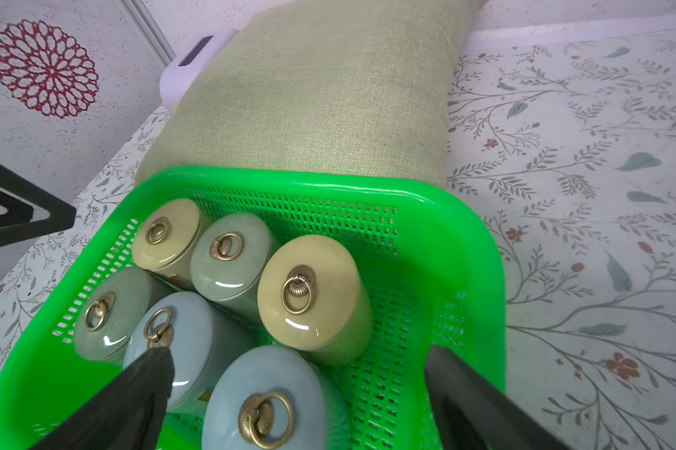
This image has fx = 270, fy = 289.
Prompt: Pushing the tea canister at pixel 169,231 in a straight line until it touches the beige canister at pixel 313,299: which way does the tea canister at pixel 169,231 travel in the camera's view, left or right?
(A) left (B) right
Response: B

Prompt: After a left-right flip of the image, is the beige canister at pixel 313,299 to the right or left of the tea canister at pixel 169,231?
(A) left (B) right
Response: A

Prompt: If the rule is 'grab the beige canister at pixel 313,299 unless it is farther from the camera than the tea canister at pixel 169,231', should the beige canister at pixel 313,299 be grabbed?
(A) no (B) yes
Response: B

